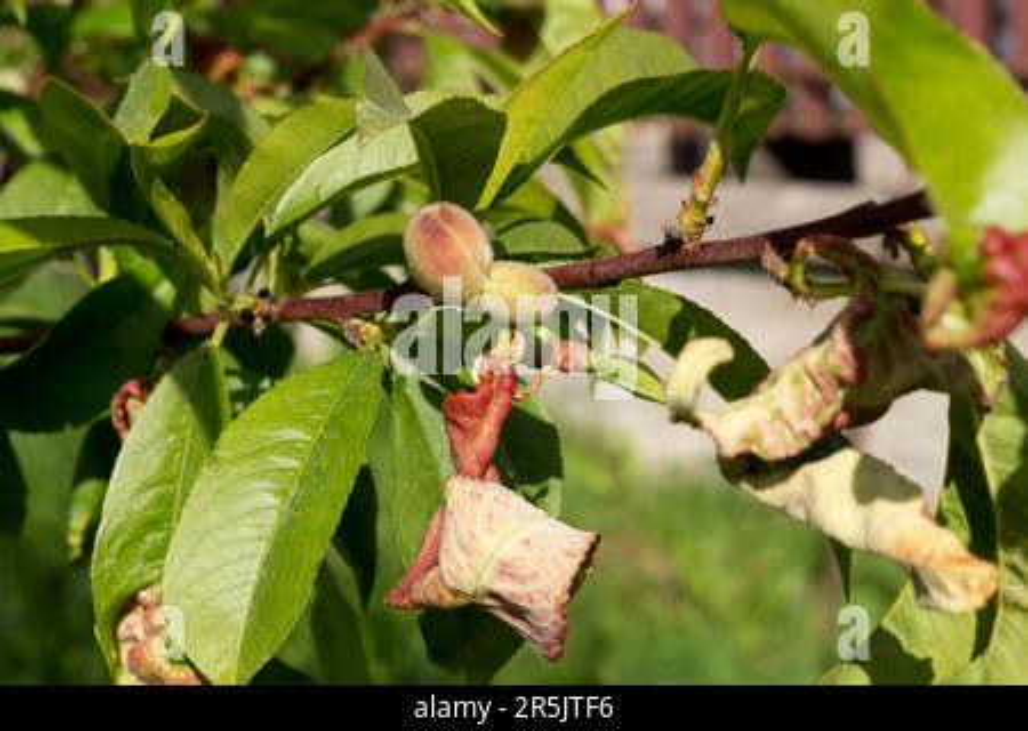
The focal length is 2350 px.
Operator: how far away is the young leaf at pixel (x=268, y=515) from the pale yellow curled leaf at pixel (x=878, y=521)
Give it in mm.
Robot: approximately 165 millimetres
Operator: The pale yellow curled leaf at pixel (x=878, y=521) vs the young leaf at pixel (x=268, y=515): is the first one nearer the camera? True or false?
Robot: true
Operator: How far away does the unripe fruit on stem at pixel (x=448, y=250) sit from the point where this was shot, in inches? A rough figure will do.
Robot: approximately 22 inches
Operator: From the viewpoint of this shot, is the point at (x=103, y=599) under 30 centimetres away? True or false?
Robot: false
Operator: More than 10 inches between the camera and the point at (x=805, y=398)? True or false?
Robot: true
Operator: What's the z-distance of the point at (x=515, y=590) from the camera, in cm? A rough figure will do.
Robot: approximately 53 centimetres
